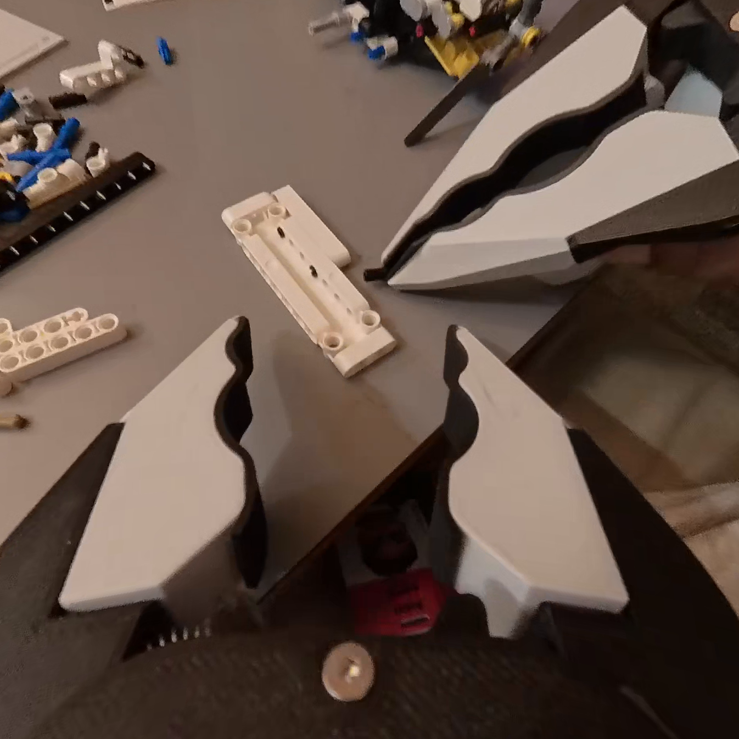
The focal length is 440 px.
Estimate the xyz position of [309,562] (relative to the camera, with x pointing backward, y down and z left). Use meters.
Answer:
(-0.135, 0.059, 0.019)

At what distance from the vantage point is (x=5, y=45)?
228 mm

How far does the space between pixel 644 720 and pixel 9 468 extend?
168mm

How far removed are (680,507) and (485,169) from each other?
4.92 inches

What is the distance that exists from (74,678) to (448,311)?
15.0 centimetres

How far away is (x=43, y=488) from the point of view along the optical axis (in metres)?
0.13

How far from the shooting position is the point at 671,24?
0.404 ft

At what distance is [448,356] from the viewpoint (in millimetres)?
132

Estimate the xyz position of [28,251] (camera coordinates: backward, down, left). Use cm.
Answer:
(-17.2, -4.7, 13.7)

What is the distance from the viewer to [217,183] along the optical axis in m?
0.20

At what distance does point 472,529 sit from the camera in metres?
0.07

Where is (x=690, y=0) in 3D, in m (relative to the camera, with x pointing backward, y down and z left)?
(-0.122, -0.099, -0.086)

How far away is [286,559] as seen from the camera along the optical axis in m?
0.13

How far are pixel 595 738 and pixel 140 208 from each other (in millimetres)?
214

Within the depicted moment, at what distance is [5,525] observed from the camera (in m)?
0.13

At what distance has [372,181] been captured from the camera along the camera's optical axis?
20.2 cm
